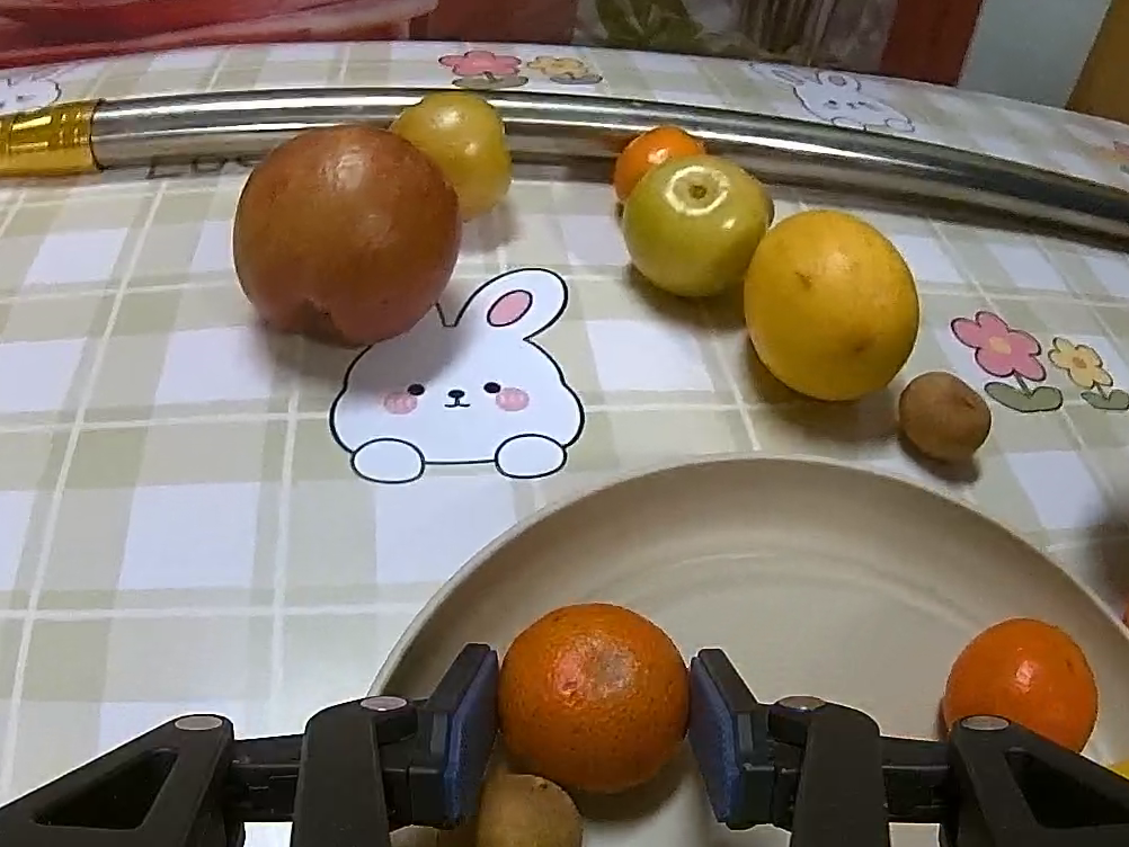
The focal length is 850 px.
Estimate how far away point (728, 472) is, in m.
0.195
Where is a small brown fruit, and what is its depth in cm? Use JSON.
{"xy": [943, 416], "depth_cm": 23.3}
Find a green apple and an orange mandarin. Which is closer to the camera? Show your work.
Green apple: at (695, 230), depth ≈ 25.4 cm
Orange mandarin: at (594, 686), depth ≈ 14.3 cm
Compare the depths: 14.3 < 25.4
Answer: orange mandarin
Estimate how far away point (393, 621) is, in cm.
18.8
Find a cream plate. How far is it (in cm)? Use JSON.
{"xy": [718, 483], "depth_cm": 19.5}
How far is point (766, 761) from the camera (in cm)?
10.2
